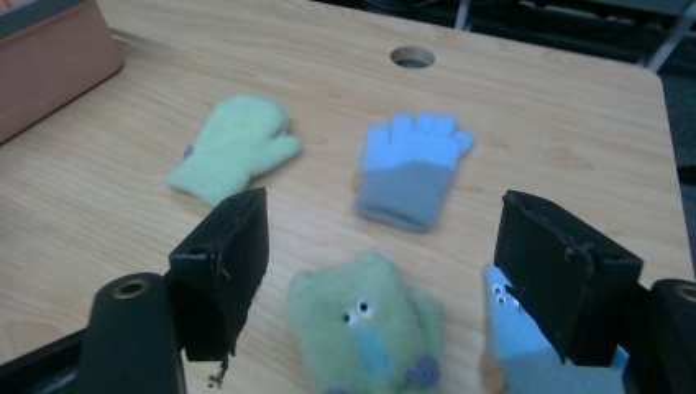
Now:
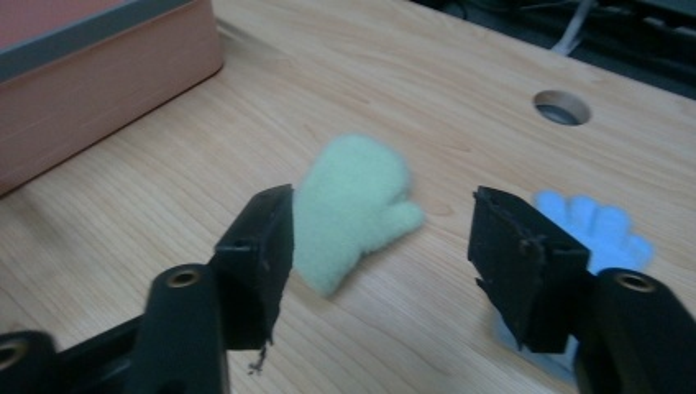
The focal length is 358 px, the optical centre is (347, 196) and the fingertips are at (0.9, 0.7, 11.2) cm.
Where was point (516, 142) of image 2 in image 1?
[376, 86]
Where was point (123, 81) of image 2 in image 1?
[24, 80]
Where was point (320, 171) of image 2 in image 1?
[213, 125]
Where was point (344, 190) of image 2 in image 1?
[232, 135]
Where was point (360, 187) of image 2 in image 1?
[245, 130]
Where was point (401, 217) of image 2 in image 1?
[281, 147]
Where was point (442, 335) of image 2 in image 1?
[320, 222]
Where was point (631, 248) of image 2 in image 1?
[456, 139]
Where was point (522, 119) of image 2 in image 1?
[382, 69]
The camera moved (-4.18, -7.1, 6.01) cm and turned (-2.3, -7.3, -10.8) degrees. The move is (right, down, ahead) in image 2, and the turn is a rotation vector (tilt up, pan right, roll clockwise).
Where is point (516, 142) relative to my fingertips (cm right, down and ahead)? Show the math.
In image 1: (376, 86)
Lens distortion: small
Corrected for the turn = (376, 86) rotated by (2.3, 7.3, 10.8) degrees = (445, 80)
Disparity in x = 445 - 516 = -71 px
Pixels from centre = 445 - 347 = 98 px
Depth = (focal length * move right - pixels from centre * move ahead) / disparity = (358 * (-4.18) - 98 * 6.01) / (-71) = (-1496.44 - 588.98) / (-71) = -2085.42 / (-71) = 29.4 cm
Right of the camera = (x - centre x) * depth / focal length = (516 - 347) * 29.4 / 358 = 13.9 cm
Down from the camera = (y - centre y) * depth / focal length = (142 - 196) * 29.4 / 358 = -4.4 cm
From the fingertips = (right, down, depth) - fingertips = (13.9, -4.4, 29.4) - (0.9, 0.7, 11.2) = (13.0, -5.1, 18.2) cm
Between the fingers? no
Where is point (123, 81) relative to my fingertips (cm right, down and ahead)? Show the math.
In image 1: (24, 80)
Lens distortion: small
Corrected for the turn = (24, 80) rotated by (2.3, 7.3, 10.8) degrees = (120, 25)
Disparity in y = 25 - 81 = -56 px
Pixels from centre = 25 - 196 = -171 px
Depth = (focal length * move down - pixels from centre * move ahead) / disparity = (358 * (-7.1) - (-171) * 6.01) / (-56) = (-2541.8 - (-1027.71)) / (-56) = -1514.09 / (-56) = 27.0 cm
Right of the camera ~ -17.0 cm
Down from the camera ~ -8.8 cm
From the fingertips = (right, down, depth) - fingertips = (-17.0, -8.8, 27.0) - (0.9, 0.7, 11.2) = (-17.9, -9.5, 15.8) cm
Between the fingers? no
